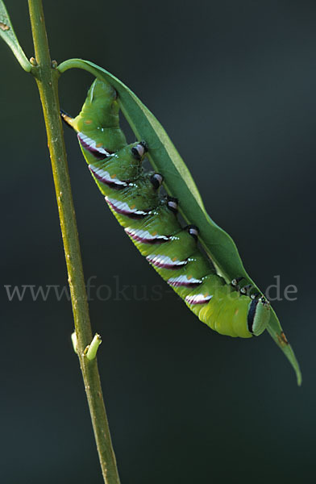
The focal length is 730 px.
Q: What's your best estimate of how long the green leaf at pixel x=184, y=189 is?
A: At full length, the green leaf at pixel x=184, y=189 measures close to 95 mm.
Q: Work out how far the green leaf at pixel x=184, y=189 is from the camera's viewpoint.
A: The distance from the camera to the green leaf at pixel x=184, y=189 is 177 mm.
